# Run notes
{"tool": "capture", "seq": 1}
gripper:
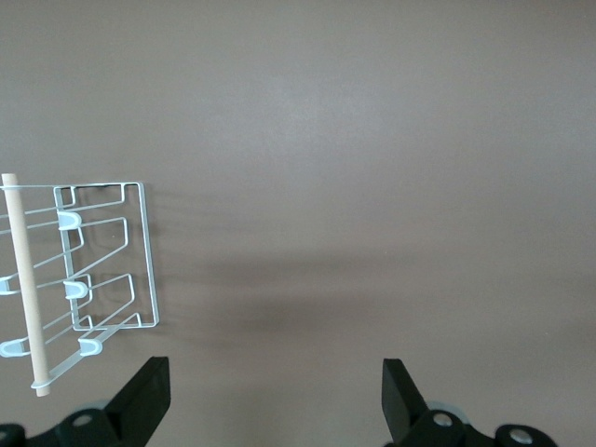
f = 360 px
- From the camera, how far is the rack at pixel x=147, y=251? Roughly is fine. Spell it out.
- fifty-six centimetres
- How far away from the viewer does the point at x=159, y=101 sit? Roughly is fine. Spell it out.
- fifty-three centimetres
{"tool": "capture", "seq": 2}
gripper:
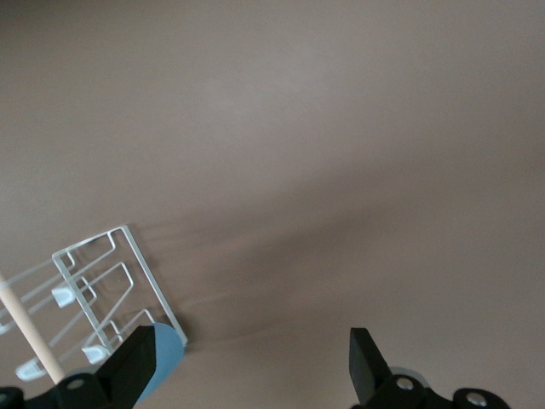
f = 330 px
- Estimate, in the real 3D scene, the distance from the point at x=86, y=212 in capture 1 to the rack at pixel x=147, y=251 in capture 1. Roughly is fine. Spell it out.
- eleven centimetres
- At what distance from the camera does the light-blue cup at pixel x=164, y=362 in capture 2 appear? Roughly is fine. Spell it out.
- forty-eight centimetres
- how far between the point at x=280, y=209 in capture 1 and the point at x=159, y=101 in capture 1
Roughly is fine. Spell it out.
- twenty-four centimetres
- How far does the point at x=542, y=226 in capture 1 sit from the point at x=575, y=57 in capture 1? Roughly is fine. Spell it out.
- twenty-five centimetres
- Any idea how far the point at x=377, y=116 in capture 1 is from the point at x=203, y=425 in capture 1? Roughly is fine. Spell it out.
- fifty-seven centimetres
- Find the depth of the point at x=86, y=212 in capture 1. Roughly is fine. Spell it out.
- fifty-five centimetres
